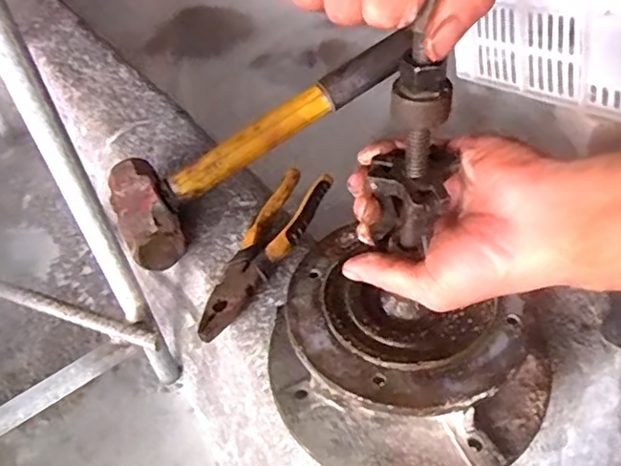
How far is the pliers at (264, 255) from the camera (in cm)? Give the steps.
Edge pixels: (319, 177), (208, 342)
True size parallel to the image plane: about 17.4 cm
Apparent size = sqrt((319 - 208)^2 + (342 - 177)^2) = 199 px
Focal length: about 590 px
Distance from the camera = focal length * true size / apparent size = 590 * 17.4 / 199 = 51.6 cm
